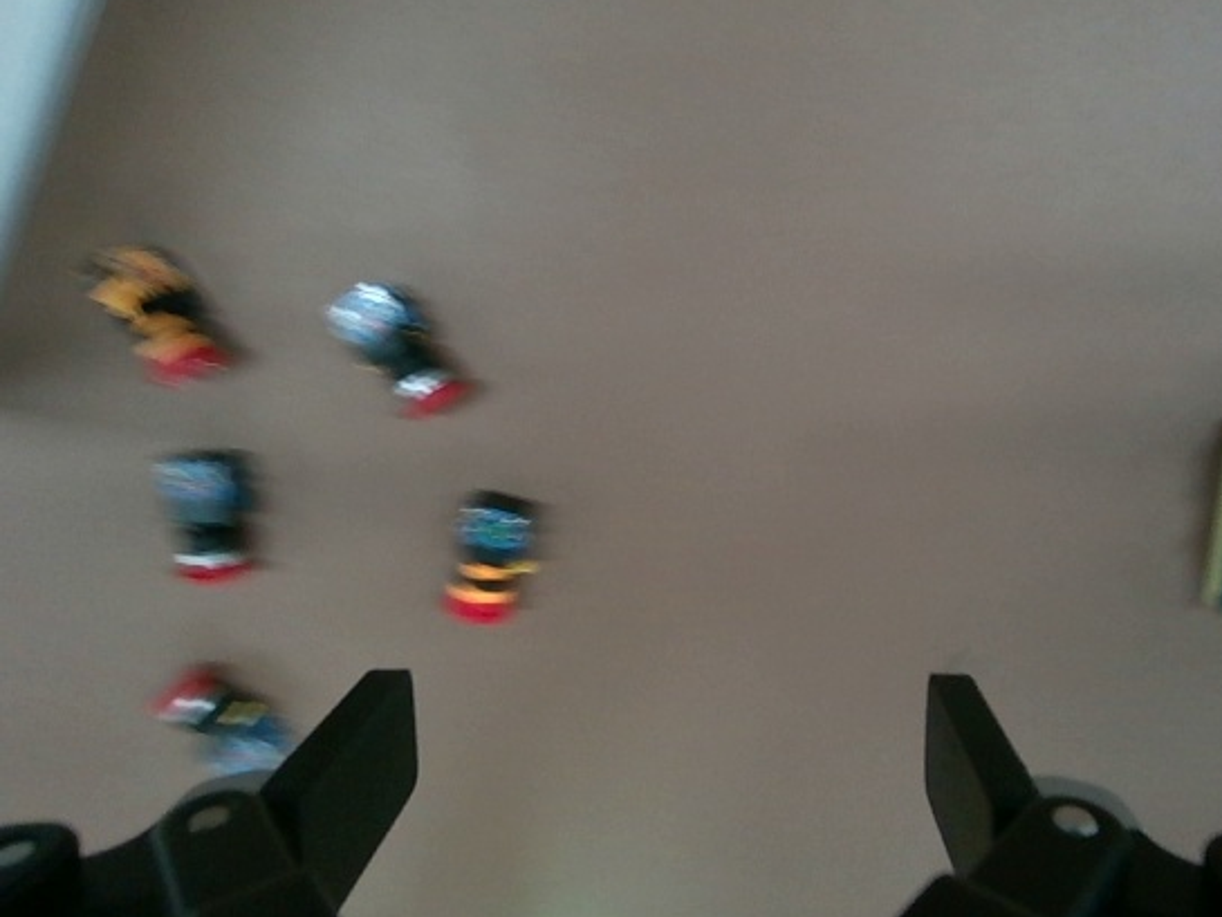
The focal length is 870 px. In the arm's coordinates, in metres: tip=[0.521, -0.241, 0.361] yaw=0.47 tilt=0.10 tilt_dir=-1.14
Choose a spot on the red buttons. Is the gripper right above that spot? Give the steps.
Red buttons: pixel (487, 554)
Where the gripper would land: (709, 383)
Error right in the picture ≈ -0.134 m
Error up in the picture ≈ -0.097 m
Picture right, in the arm's axes = (cos(yaw), sin(yaw)) = (cos(0.47), sin(0.47)) = (0.892, 0.453)
Picture up, in the arm's axes = (-sin(yaw), cos(yaw)) = (-0.453, 0.892)
Move = error right · picture right + error up · picture up = -0.134 · (0.892, 0.453) + (-0.097) · (-0.453, 0.892) = (-0.076, -0.147) m
Goal = tip + move = (0.521, -0.241) + (-0.076, -0.147) = (0.445, -0.388) m
Distance to move = √((-0.076)² + (-0.147)²) = 0.165 m
Lined up (within 0.02 m)? 0.165 ≥ 0.02, so no
